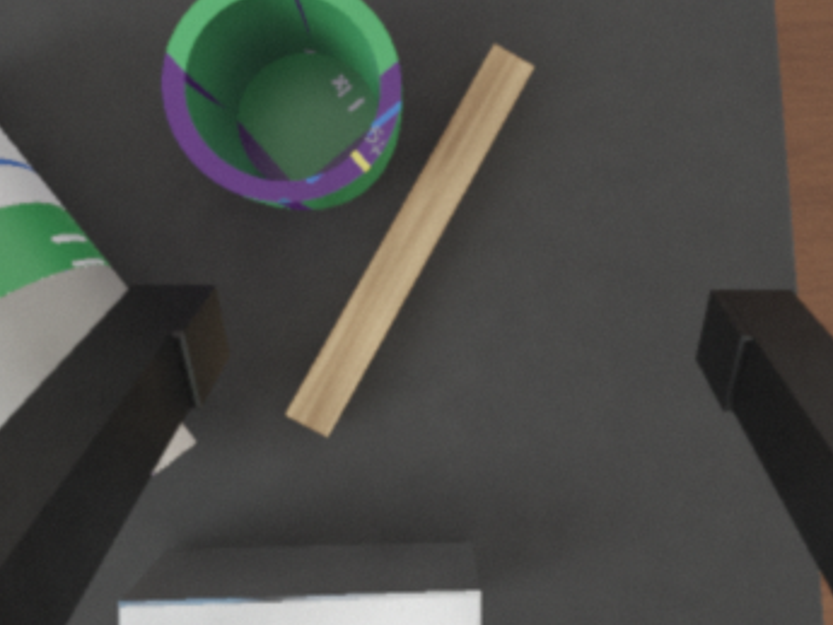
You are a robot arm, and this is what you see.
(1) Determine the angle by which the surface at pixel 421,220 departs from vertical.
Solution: approximately 90°
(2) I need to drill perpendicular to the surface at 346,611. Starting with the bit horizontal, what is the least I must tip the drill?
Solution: approximately 88°
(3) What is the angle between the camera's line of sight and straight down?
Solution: approximately 3°
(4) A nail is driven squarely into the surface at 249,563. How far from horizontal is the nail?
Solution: approximately 0°
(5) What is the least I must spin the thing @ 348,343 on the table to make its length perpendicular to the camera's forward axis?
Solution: approximately 61°
